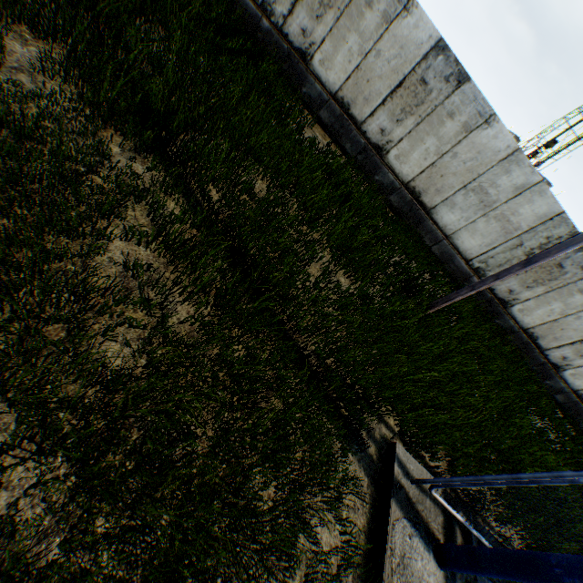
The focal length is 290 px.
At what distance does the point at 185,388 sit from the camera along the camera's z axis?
3.12 metres

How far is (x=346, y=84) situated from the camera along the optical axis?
9.01 meters

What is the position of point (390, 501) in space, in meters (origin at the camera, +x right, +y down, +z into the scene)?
(1.35, 2.86, 3.97)

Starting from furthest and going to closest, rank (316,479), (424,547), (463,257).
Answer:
(463,257) → (424,547) → (316,479)

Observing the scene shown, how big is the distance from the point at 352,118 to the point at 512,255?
7.08 meters

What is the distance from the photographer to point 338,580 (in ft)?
10.5

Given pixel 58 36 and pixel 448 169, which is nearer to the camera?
pixel 58 36

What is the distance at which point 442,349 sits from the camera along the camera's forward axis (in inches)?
265

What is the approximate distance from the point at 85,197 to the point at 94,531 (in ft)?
10.3

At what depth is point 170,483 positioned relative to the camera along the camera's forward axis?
2.27 m

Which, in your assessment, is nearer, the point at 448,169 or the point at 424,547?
the point at 424,547

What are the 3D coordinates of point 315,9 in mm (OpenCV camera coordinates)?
(688, -8032, 8305)

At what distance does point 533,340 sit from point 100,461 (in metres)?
14.2

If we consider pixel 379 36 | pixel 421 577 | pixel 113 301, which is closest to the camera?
pixel 113 301

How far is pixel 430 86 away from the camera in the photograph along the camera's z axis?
8.31m

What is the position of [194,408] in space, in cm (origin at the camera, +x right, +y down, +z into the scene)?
(-98, 118, 294)

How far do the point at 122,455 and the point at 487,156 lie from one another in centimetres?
1104

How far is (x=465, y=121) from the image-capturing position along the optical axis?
8461 mm

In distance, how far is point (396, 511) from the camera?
3.95 meters

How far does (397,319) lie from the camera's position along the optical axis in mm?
6191

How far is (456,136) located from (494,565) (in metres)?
9.82

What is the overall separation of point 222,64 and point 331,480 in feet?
28.8

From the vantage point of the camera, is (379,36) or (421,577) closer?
(421,577)
